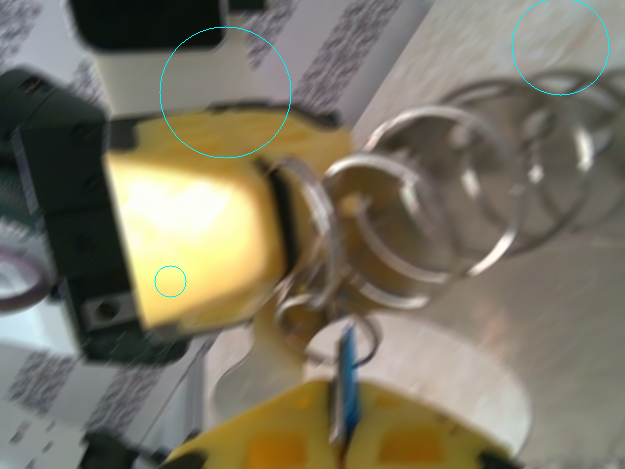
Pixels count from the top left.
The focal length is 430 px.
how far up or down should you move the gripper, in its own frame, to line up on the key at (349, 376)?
1.0 centimetres up.
